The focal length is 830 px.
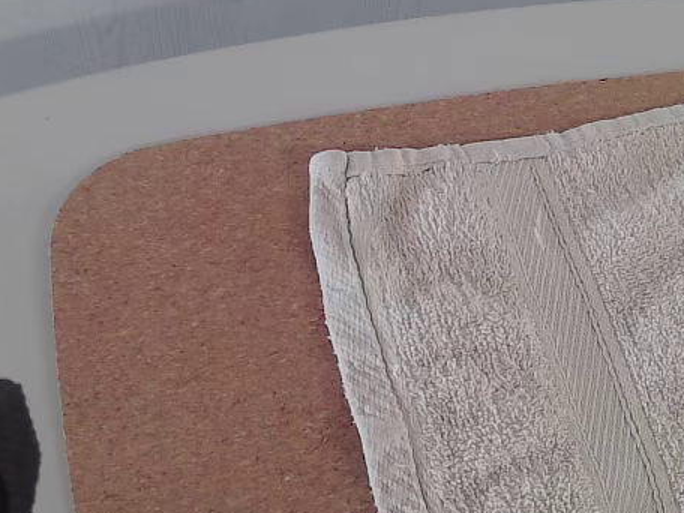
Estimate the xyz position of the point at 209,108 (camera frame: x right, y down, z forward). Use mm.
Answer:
(-50, -56, 307)

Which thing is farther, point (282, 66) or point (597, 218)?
point (282, 66)

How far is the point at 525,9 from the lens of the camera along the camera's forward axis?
1.122 ft

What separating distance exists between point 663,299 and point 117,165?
7.77 inches

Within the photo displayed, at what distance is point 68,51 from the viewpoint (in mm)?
643

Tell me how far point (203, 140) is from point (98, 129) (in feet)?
0.143

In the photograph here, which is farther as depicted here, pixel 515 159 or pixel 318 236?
pixel 515 159

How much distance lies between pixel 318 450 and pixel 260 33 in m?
0.505

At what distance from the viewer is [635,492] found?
0.228 meters

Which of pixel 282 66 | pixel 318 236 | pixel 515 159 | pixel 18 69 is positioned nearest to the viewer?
pixel 318 236

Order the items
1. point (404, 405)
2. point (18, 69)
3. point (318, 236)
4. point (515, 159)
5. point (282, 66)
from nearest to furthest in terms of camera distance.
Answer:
1. point (404, 405)
2. point (318, 236)
3. point (515, 159)
4. point (282, 66)
5. point (18, 69)

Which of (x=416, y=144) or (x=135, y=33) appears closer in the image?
(x=416, y=144)

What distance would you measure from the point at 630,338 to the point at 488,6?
510 millimetres

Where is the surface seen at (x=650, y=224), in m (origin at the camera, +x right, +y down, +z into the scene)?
(0.109, -0.011, 0.277)

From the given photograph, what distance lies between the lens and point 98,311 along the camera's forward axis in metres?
0.259

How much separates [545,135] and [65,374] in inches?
7.48

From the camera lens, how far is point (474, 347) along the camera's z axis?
0.254m

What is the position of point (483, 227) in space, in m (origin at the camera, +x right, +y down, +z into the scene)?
(0.047, -0.010, 0.276)

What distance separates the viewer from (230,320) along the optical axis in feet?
0.847

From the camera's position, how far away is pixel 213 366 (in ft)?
0.820

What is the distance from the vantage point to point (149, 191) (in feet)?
0.930

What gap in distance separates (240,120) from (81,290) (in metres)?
0.089

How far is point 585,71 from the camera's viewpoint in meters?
0.321
